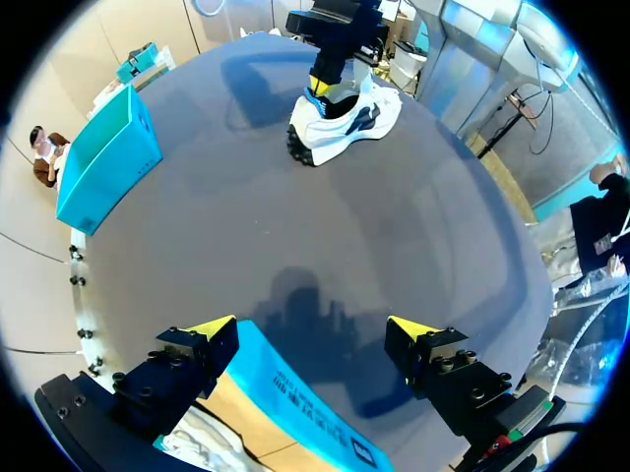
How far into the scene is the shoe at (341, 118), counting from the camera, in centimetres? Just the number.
28.8

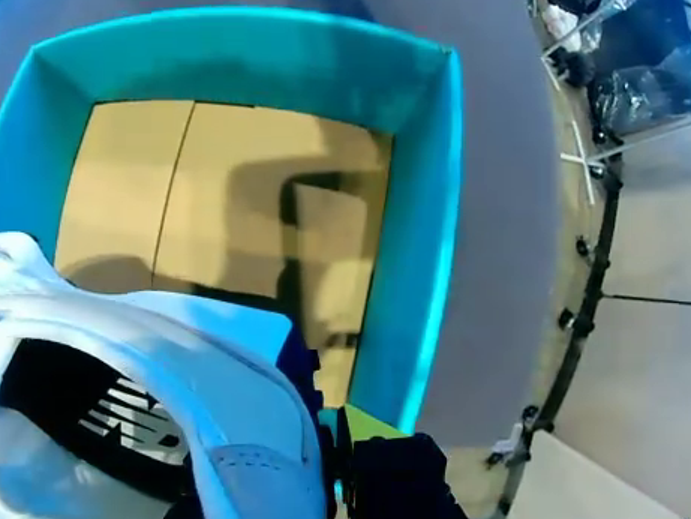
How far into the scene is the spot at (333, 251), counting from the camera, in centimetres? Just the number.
29.6

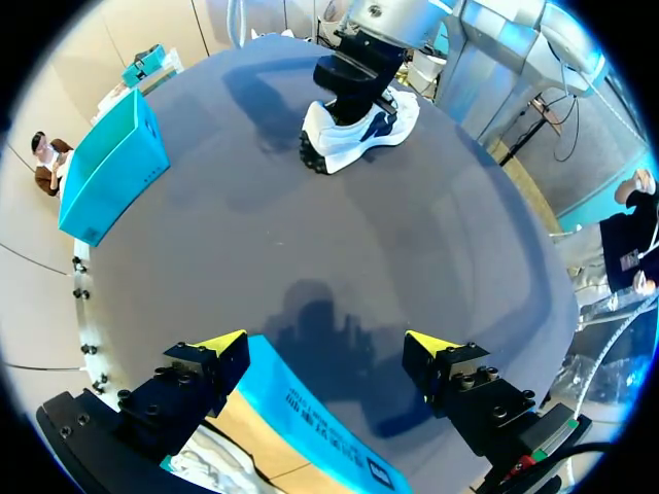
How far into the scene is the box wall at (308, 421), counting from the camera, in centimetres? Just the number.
18.0

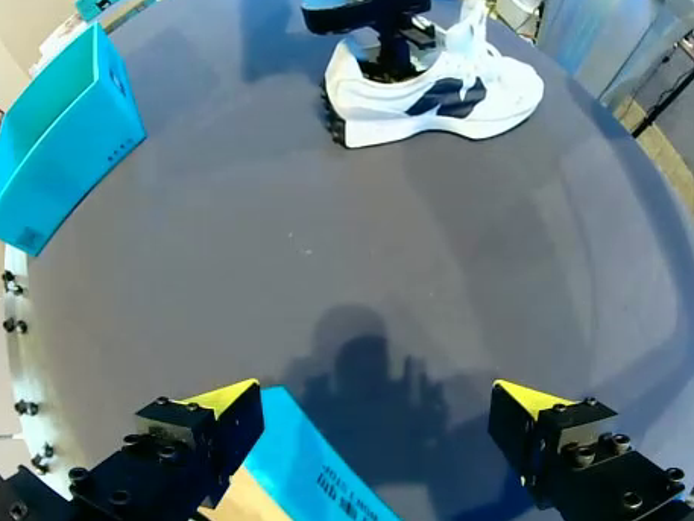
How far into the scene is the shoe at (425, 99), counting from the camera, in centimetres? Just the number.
31.6

